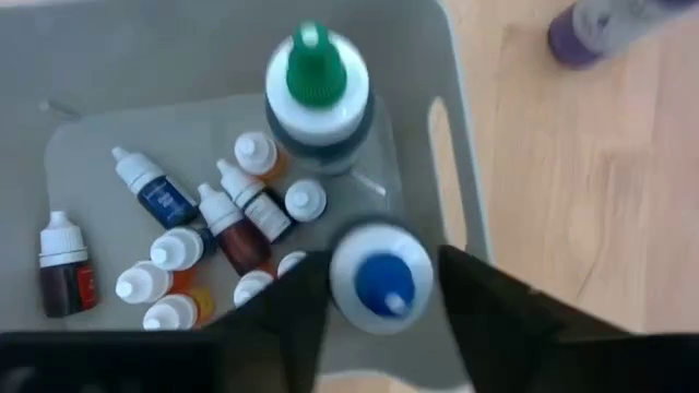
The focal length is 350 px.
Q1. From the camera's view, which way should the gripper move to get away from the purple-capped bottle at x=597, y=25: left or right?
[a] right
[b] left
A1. [b]

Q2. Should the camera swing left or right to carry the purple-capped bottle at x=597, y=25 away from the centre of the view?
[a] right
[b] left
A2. [b]

